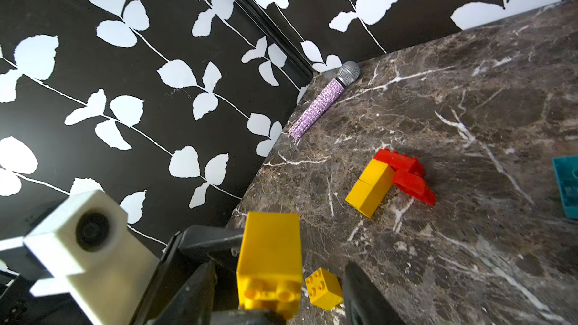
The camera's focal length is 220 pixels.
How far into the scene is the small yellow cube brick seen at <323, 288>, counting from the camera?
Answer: 11.5 in
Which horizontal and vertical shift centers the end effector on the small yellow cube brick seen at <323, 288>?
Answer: right by 2.5 in, then down by 7.9 in
